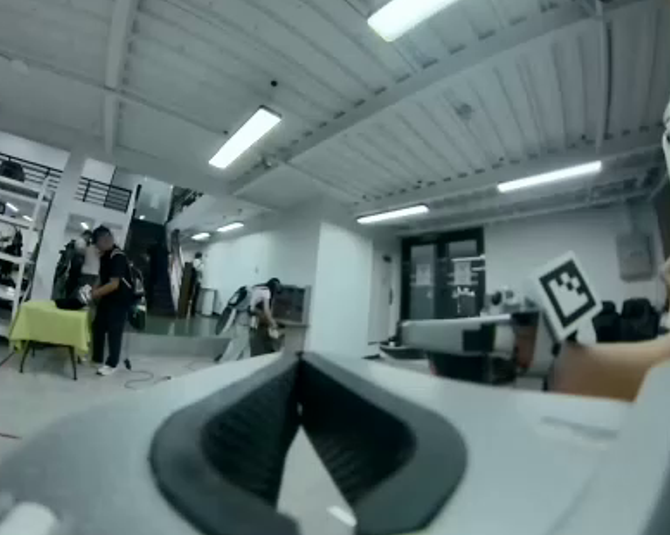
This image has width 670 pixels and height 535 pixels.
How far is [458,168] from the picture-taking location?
3420 millimetres

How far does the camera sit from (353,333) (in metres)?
5.129

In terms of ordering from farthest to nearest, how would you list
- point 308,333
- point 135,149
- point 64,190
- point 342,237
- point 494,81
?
point 342,237, point 308,333, point 135,149, point 64,190, point 494,81

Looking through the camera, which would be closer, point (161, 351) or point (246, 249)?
point (161, 351)

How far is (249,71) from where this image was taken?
1.782 meters

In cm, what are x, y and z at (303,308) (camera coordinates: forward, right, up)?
(443.3, -53.1, -69.9)

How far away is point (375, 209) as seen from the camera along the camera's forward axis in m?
4.693

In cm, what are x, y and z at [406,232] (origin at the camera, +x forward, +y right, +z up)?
(588.8, 163.4, 77.7)

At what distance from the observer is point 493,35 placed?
136.4 cm

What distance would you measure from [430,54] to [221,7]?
63.63 inches

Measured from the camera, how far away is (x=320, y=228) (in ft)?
14.903

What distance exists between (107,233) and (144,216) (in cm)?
473.4

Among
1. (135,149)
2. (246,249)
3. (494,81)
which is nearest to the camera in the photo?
(494,81)

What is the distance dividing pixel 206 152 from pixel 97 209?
592.2cm

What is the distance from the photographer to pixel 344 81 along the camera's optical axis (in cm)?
196.7

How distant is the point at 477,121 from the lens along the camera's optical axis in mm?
2400

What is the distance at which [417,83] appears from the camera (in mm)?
1814

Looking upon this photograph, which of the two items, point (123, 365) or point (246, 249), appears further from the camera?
point (246, 249)

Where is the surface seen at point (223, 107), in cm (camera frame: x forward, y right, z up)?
(222.9, -113.1, 167.2)

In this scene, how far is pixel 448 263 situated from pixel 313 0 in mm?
5403

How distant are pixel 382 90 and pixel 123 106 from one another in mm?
2830

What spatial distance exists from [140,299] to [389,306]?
493.7 cm

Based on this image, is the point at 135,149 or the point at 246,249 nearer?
the point at 135,149
